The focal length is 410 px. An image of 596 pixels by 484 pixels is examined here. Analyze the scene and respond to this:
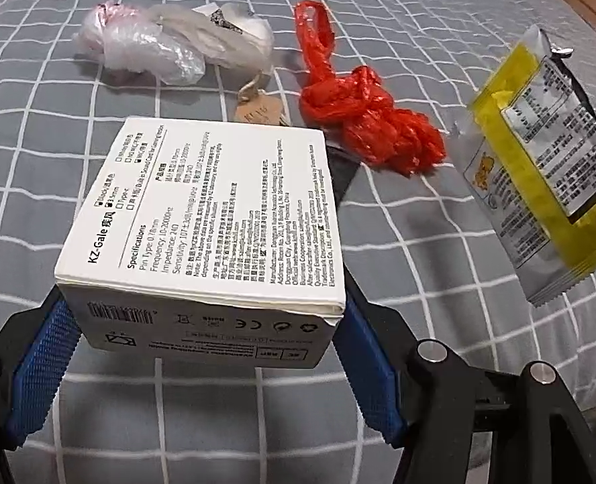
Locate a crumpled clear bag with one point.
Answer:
(153, 45)

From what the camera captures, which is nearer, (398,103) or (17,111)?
(17,111)

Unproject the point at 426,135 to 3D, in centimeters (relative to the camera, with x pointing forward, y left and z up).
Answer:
(28.6, -9.6, 7.3)

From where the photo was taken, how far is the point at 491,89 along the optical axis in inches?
7.20

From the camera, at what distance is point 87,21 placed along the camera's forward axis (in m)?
0.240

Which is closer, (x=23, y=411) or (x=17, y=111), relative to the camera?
(x=23, y=411)

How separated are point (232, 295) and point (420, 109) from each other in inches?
12.52

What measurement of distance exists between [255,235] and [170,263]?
0.022 meters

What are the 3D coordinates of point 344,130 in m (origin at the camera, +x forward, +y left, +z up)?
(0.297, -0.036, 0.081)

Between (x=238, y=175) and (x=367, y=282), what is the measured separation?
13.6cm

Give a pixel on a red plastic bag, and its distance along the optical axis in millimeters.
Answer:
(361, 108), 283 millimeters

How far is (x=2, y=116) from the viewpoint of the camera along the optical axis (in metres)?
0.228

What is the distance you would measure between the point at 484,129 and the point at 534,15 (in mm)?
849

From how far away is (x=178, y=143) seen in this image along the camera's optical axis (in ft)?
0.396

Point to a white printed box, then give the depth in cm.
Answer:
(207, 222), 10.1 cm

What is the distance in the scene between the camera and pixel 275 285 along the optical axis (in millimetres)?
94

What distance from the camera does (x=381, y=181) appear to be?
29.0 centimetres

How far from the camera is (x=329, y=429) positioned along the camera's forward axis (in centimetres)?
18.9

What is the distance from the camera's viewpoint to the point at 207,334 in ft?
0.330

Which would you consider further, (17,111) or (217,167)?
(17,111)
